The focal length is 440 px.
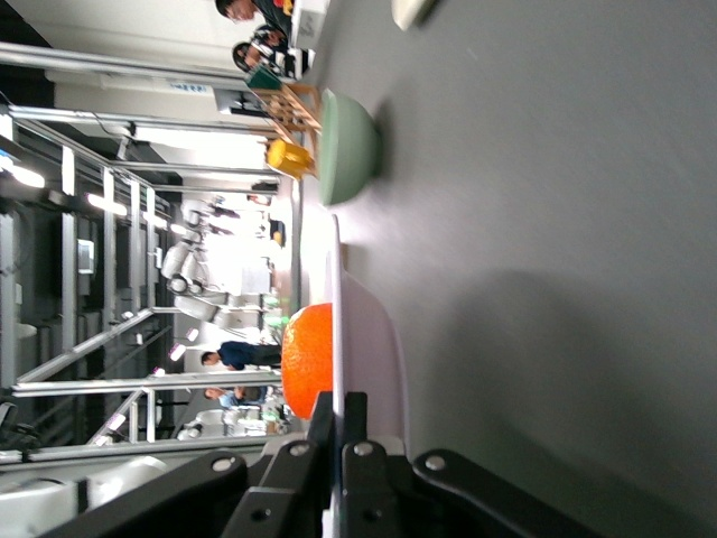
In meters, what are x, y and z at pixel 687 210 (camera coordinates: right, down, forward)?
(0.100, -0.019, 0.131)

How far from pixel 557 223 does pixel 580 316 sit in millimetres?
43

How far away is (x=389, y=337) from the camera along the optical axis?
0.201 m

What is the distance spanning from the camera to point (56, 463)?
127.1 centimetres

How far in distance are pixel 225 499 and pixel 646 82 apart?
182mm

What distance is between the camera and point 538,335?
20.1cm

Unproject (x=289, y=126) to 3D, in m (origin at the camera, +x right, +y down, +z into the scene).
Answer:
(-0.182, -0.365, 1.094)

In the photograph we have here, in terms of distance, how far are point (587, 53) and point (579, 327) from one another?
0.365 feet

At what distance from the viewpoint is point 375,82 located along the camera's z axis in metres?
0.509

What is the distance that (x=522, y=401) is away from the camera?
0.692 feet

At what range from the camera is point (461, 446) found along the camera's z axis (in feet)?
0.898

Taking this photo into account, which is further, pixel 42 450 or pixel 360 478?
pixel 42 450

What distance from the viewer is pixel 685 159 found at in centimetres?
13.3

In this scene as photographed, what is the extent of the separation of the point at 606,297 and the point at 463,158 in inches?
5.80

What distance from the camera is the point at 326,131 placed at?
0.545m

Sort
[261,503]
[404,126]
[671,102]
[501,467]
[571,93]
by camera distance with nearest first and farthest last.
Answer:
[261,503] < [671,102] < [571,93] < [501,467] < [404,126]

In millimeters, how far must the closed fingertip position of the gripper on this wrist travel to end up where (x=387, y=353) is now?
44

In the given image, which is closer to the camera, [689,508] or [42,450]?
[689,508]

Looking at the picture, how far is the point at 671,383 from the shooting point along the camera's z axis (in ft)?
0.443

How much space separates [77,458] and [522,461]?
4.957ft

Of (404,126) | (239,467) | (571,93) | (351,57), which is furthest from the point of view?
(351,57)

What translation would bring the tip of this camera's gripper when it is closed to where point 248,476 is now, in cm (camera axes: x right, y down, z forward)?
(-1.9, -0.5, -4.9)

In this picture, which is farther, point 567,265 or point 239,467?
point 567,265

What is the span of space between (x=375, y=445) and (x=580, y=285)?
0.357 ft

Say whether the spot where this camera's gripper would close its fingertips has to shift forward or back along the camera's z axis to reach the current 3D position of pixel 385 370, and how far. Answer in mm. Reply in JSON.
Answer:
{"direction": "forward", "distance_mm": 24}

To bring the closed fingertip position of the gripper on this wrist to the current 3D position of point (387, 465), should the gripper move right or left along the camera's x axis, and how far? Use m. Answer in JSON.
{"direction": "right", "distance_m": 0.017}

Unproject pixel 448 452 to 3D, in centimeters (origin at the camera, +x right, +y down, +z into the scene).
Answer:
(2.3, 4.8, 11.4)
